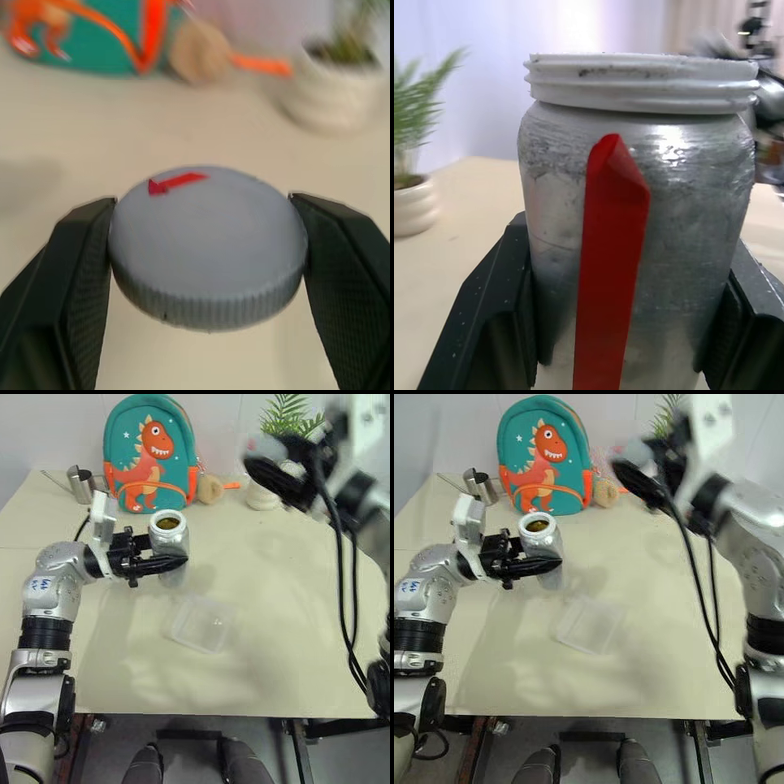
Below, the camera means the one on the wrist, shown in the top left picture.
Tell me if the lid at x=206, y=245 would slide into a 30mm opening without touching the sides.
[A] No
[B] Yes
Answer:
A
